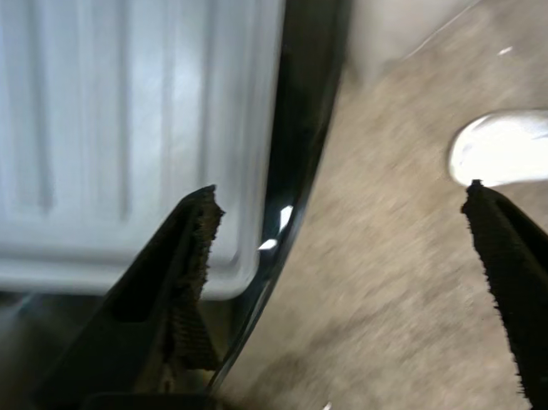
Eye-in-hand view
The distance from the camera to the surface at (535, 198) is 62.7 cm.
Measured from the camera, the surface at (257, 17) is 16.4 cm away.
The distance between the lens and the lid located at (77, 112) is 17.4 cm.
From the camera's viewpoint, the closer of the surface at (36, 74) and the surface at (313, 383) is the surface at (36, 74).
The actual distance between the surface at (414, 336) and the lid located at (77, 112) is close to 67.5 cm.
The distance from the camera to the surface at (242, 192) is 18.8 cm.
Seen from the camera, of the surface at (414, 336) and the surface at (233, 30) the further one is the surface at (414, 336).
